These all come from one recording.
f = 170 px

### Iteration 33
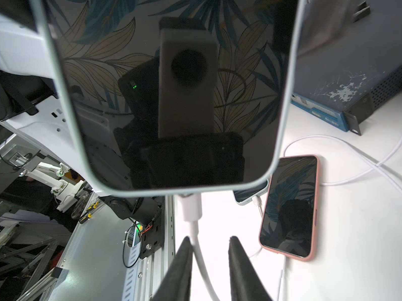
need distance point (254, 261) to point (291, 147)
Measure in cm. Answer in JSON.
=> {"estimate_cm": 20.4}
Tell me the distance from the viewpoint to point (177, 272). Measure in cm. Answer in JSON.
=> {"estimate_cm": 7.0}

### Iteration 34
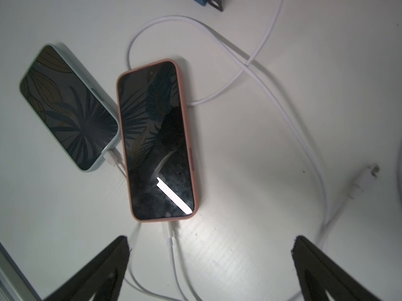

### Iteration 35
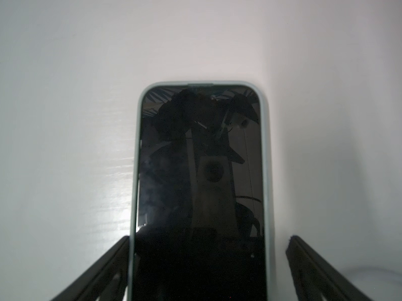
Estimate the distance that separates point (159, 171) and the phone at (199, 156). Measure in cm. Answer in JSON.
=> {"estimate_cm": 2.4}
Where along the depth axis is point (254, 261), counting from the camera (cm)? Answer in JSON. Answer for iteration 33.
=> {"estimate_cm": 24.9}

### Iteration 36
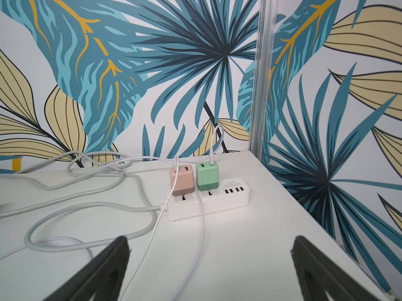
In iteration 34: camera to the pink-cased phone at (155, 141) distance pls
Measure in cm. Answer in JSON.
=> {"estimate_cm": 17.6}
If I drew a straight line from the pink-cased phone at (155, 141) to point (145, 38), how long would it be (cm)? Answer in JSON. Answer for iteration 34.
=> {"estimate_cm": 11.4}
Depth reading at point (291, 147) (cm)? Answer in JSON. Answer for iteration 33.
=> {"estimate_cm": 32.5}
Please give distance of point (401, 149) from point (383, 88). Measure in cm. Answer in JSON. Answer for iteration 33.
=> {"estimate_cm": 9.1}
